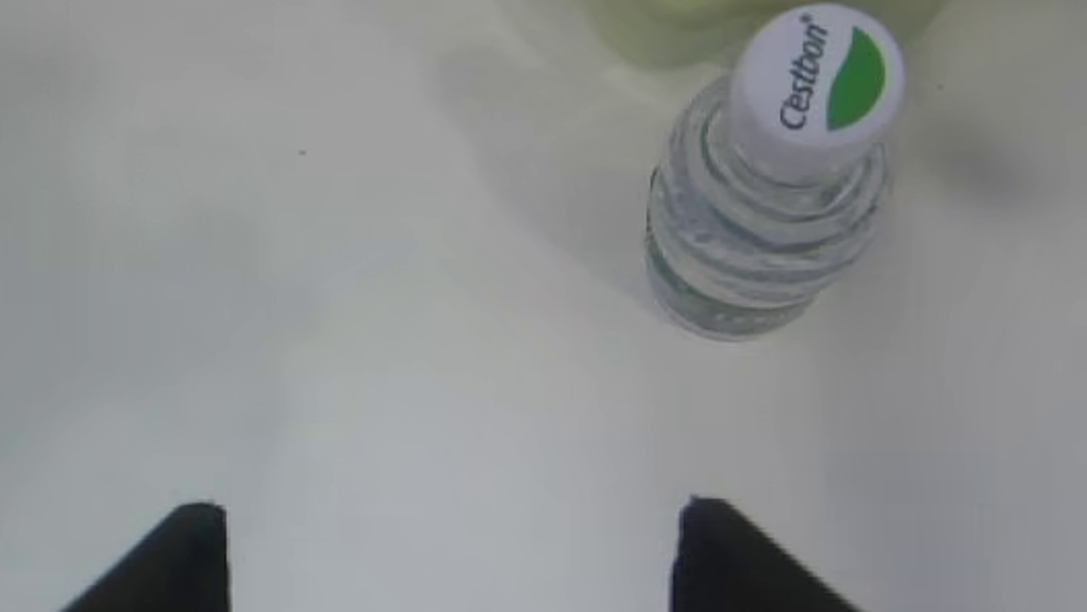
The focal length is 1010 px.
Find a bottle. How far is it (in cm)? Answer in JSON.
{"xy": [770, 186], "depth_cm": 22.1}
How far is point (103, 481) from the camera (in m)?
0.406
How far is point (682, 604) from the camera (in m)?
0.114
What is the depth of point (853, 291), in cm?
36.2
